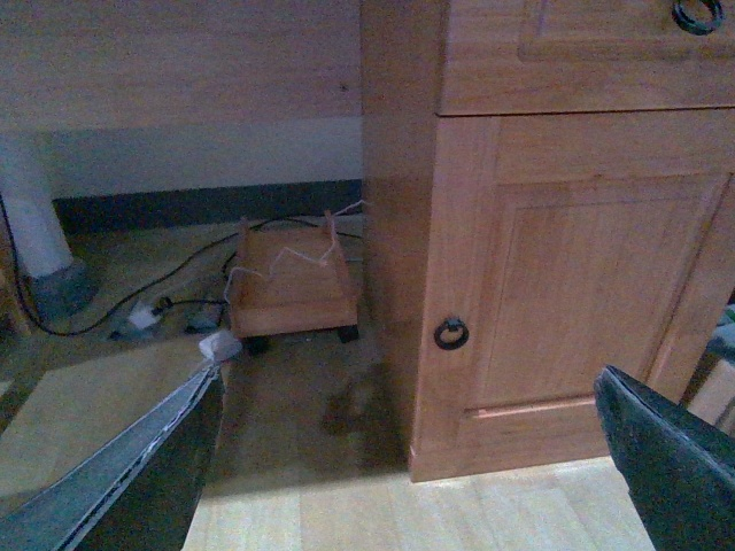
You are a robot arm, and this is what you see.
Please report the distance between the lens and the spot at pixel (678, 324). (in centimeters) around 56.6 centimeters
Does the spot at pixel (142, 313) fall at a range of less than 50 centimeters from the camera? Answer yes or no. no
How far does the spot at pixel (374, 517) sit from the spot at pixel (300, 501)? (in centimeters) around 11.1 centimeters
